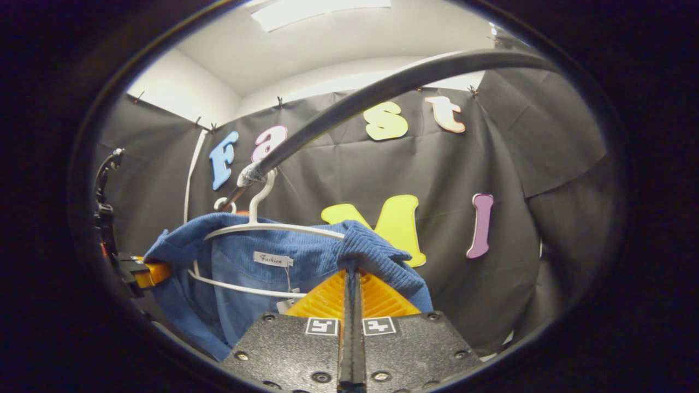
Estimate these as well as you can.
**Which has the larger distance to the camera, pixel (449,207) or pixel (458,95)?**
Pixel (458,95)

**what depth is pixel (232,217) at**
176 millimetres

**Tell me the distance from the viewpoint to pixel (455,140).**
637 millimetres

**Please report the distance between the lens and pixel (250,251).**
169 millimetres

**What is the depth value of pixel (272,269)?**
168 millimetres

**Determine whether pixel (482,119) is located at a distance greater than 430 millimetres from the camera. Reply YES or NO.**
YES

